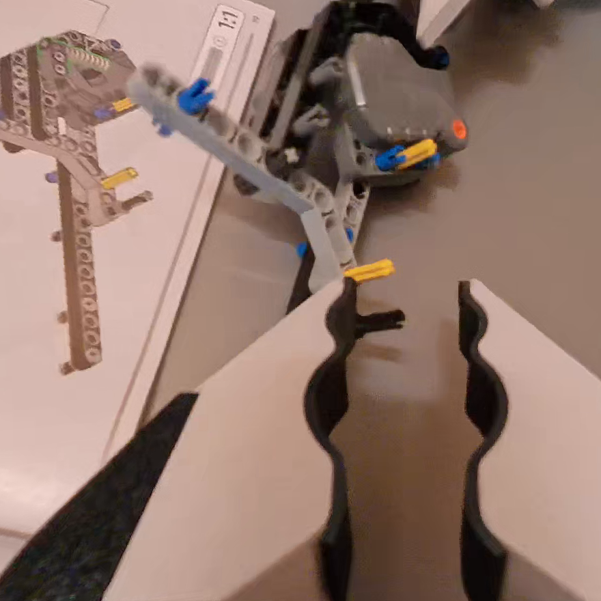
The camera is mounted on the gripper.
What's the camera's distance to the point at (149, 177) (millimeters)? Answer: Looks like 195 mm.
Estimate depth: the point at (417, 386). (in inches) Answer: 7.2 in from the camera.
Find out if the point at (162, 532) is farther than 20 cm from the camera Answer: No
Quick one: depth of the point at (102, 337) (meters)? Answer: The depth is 0.173 m.
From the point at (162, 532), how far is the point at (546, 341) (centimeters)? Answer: Approximately 7.5 cm.
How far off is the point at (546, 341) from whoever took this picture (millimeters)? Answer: 101 mm.
